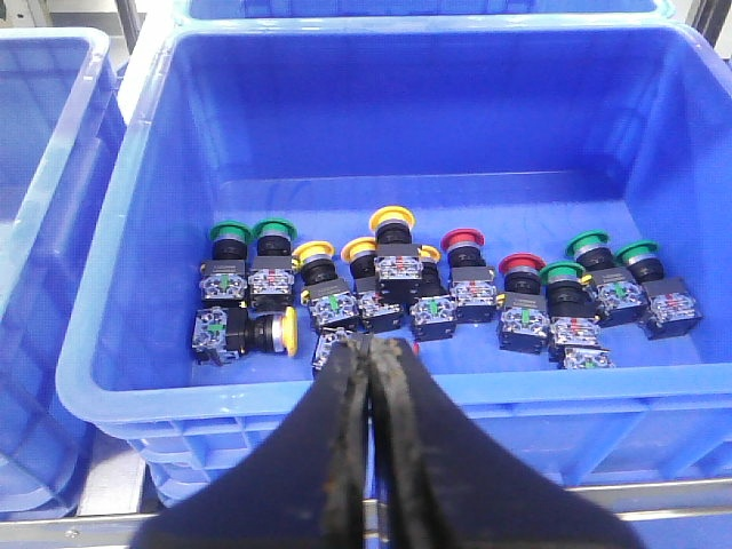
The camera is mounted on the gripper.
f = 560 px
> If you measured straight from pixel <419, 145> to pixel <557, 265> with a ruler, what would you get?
173 mm.
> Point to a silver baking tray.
Can't see any silver baking tray.
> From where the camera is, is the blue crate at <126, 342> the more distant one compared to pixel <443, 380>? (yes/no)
Yes.
